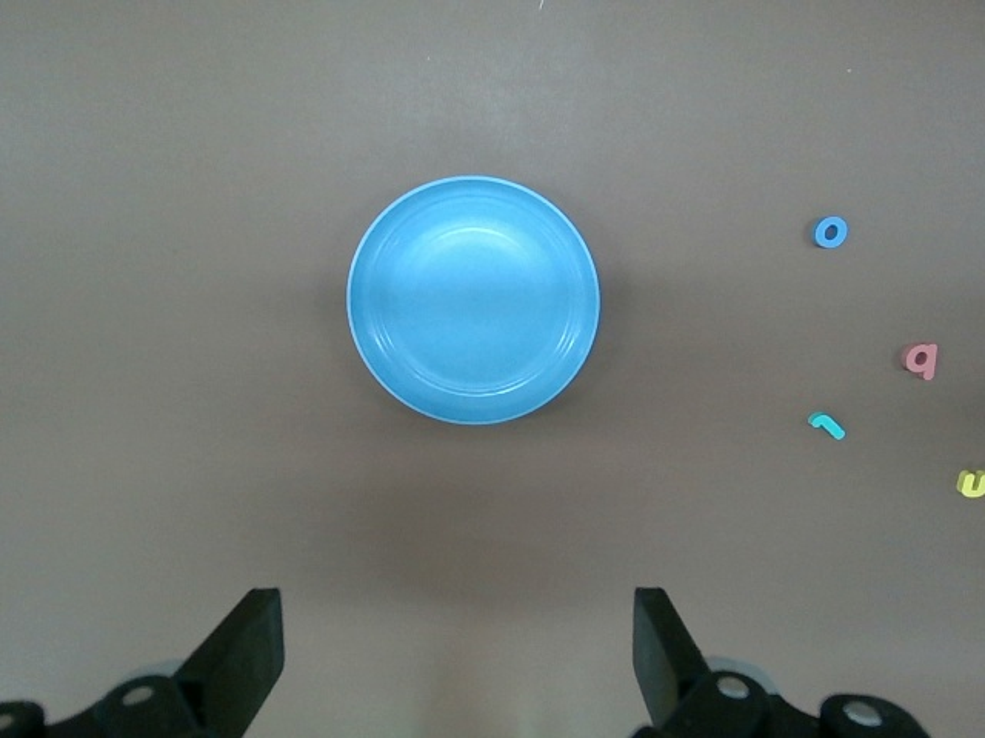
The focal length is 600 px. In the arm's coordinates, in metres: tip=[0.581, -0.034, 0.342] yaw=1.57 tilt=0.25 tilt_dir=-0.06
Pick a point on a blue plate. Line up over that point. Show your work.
Blue plate: at (473, 283)
Where the gripper would land: (489, 312)
Gap right in the picture ≈ -0.013 m
Gap up in the picture ≈ 0.024 m
Picture right, in the arm's axes = (cos(yaw), sin(yaw)) = (cos(1.57), sin(1.57)) = (0.001, 1.000)
Picture up, in the arm's axes = (-sin(yaw), cos(yaw)) = (-1.000, 0.001)
Move = gap right * picture right + gap up * picture up = -0.013 * (0.001, 1.000) + 0.024 * (-1.000, 0.001) = (-0.024, -0.013) m
Target = tip + move = (0.581, -0.034) + (-0.024, -0.013) = (0.557, -0.047) m
Distance to move = sqrt((-0.024)^2 + (-0.013)^2) = 0.027 m
Already lined up (within 0.02 m)? 0.027 >= 0.02, so no
